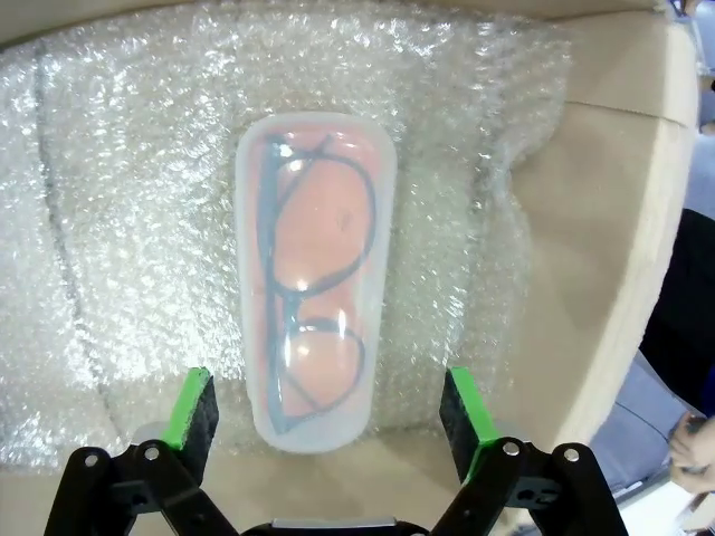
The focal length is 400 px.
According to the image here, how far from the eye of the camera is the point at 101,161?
142mm

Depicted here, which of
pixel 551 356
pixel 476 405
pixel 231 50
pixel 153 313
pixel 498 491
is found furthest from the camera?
pixel 153 313

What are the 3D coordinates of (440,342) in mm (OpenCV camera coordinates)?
(43, 34, 207)

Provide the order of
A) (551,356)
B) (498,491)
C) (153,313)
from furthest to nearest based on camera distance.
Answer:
(153,313)
(551,356)
(498,491)

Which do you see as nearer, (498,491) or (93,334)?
(498,491)

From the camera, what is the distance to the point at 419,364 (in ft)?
0.697

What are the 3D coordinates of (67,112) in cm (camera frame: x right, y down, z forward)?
(-12.2, -6.9, 12.8)

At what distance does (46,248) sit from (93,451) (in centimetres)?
12.0

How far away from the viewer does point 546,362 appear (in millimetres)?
159

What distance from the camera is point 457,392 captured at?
0.395ft

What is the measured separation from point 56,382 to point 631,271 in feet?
0.928

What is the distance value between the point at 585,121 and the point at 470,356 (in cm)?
12.6

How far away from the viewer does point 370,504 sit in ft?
0.643

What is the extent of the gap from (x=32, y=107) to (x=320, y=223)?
0.140 metres

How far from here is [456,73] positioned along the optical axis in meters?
0.150

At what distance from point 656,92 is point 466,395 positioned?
0.119 metres

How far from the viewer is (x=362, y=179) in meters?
0.151

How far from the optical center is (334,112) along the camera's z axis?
15.5 cm

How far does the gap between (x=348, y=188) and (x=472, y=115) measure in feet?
0.207

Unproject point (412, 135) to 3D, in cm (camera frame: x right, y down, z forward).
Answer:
(2.3, -6.0, 16.3)

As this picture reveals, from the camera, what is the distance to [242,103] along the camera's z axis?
5.78 inches

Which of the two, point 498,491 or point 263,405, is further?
point 263,405
